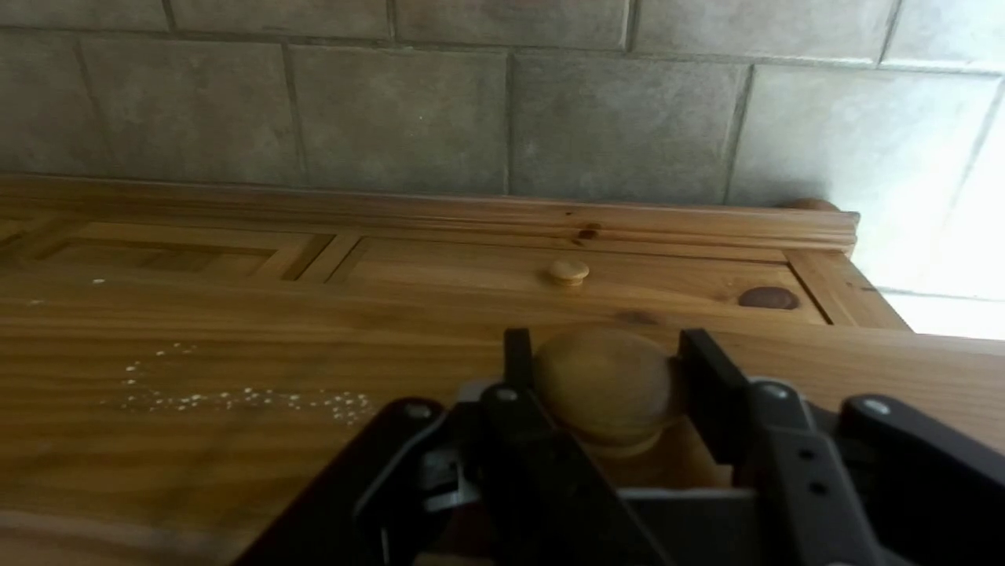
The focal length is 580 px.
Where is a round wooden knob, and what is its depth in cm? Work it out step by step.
Position in the image: (567, 272)
Edge pixels: (548, 272), (589, 272)
Apparent size = 589 - 548 = 41 px
True size: about 4.5 cm
Distance from the camera = focal length * true size / apparent size = 580 * 4.5 / 41 = 63.7 cm
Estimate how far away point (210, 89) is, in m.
0.819
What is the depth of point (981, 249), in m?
0.819
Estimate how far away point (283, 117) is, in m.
0.827
